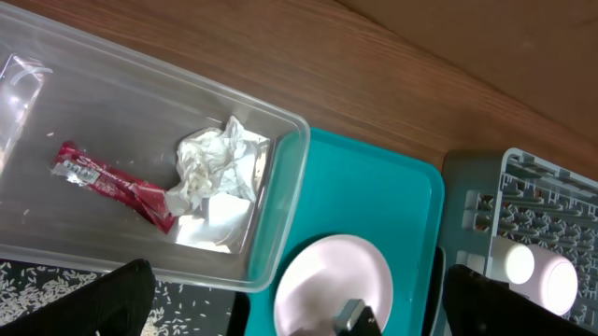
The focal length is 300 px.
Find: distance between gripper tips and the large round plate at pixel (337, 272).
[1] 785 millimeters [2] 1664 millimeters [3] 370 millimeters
[3] 370 millimeters
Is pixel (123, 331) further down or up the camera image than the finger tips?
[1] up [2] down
[2] down
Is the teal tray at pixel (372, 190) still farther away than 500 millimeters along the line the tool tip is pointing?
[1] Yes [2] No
[2] No
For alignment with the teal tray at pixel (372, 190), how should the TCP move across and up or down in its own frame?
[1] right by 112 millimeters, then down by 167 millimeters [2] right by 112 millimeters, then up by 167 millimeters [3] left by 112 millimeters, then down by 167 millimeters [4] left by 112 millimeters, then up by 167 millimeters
[1] right by 112 millimeters, then down by 167 millimeters
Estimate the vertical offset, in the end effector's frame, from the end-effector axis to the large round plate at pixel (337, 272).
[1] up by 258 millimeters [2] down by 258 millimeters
[2] down by 258 millimeters
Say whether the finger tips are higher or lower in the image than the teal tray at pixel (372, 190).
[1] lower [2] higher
[1] lower
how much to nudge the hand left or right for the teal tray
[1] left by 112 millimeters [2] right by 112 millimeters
[2] right by 112 millimeters
